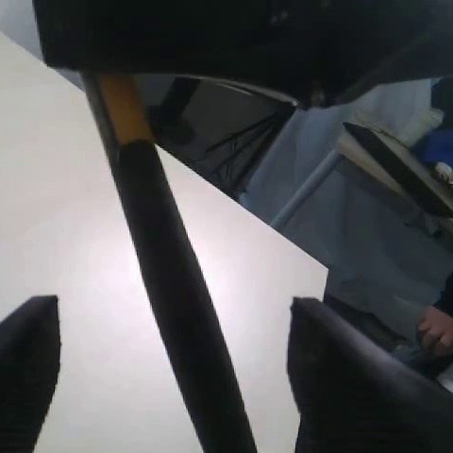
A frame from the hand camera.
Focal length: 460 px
Compute the x-y correction (end-effector frame, no approach) needed to point the gripper at the hammer located at (166, 263). Use cm. Round it. -> left: 0 centimetres; up: 3 centimetres
